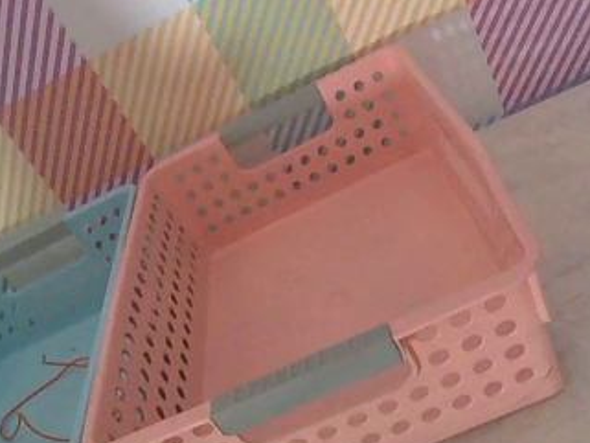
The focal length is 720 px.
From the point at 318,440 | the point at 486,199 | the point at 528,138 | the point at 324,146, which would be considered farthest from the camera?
the point at 324,146

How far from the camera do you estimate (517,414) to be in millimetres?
316

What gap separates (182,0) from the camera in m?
0.53

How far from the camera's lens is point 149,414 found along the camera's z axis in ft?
1.20

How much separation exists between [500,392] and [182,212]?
31.2 centimetres

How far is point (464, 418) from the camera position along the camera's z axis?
31.3 centimetres

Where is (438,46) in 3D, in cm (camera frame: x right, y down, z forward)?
(10.7, -12.8, 54.4)

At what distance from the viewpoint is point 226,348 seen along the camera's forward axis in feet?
1.51

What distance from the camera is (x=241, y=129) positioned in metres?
0.53

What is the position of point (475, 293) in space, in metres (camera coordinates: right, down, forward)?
(0.068, 0.027, 0.269)

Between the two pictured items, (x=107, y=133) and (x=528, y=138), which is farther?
(x=107, y=133)

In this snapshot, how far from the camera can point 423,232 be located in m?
0.46

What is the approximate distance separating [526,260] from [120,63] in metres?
0.37

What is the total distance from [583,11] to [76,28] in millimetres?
365

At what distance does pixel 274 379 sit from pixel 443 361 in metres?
0.07

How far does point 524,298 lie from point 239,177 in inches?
12.01

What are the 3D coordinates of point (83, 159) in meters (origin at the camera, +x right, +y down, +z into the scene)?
(-0.165, -0.048, 0.582)

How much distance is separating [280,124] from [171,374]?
0.21 meters

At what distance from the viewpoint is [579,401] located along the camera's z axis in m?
0.31

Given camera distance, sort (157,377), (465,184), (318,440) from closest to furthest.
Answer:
(318,440), (157,377), (465,184)

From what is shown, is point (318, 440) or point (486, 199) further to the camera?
point (486, 199)

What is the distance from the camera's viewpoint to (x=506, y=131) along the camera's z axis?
1.708ft

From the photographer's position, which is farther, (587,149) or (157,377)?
(587,149)
